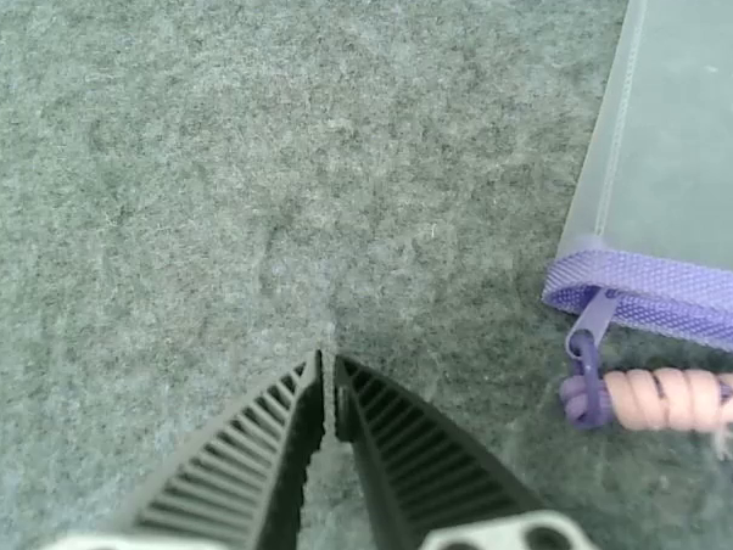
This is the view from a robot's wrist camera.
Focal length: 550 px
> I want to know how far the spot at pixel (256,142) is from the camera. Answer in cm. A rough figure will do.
19 centimeters.
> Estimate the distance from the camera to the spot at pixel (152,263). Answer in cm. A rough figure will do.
18 centimeters.
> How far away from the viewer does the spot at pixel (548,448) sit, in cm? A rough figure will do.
15 centimeters.
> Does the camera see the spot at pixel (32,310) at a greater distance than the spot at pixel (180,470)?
Yep.
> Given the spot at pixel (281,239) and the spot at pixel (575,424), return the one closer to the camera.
The spot at pixel (575,424).
